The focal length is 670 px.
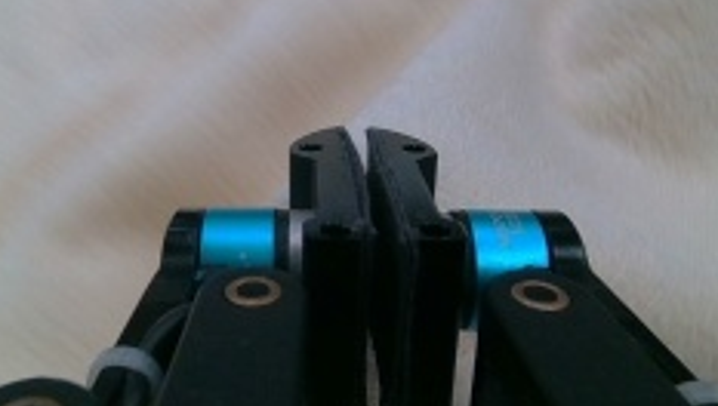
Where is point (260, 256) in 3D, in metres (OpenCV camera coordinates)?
(-0.013, 0.007, 0.086)

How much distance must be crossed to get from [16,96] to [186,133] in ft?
0.196

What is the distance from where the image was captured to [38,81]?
21.6 centimetres

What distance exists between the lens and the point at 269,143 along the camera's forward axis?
0.216 metres

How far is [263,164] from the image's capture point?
0.211m

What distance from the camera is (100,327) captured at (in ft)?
0.570

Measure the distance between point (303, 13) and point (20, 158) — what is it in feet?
0.385

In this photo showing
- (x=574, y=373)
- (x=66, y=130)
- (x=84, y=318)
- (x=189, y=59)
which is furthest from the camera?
(x=189, y=59)

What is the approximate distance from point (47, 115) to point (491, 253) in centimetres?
17.5

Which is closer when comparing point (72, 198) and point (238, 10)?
point (72, 198)

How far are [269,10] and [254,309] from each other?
0.673 feet

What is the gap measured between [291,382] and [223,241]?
3.1 centimetres

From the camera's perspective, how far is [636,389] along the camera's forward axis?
6.2 cm

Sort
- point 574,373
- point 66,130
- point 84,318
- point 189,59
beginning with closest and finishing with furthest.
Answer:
point 574,373, point 84,318, point 66,130, point 189,59

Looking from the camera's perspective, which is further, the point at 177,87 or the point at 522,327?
the point at 177,87

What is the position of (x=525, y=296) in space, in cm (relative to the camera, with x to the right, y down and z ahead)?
(1.8, 1.0, 7.6)

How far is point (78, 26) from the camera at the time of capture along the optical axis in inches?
9.18

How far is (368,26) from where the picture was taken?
0.822 ft

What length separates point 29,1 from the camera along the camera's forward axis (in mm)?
237

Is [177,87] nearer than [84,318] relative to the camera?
No

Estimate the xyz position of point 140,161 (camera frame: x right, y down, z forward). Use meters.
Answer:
(-0.069, -0.013, 0.204)

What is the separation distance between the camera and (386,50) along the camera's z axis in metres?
0.245
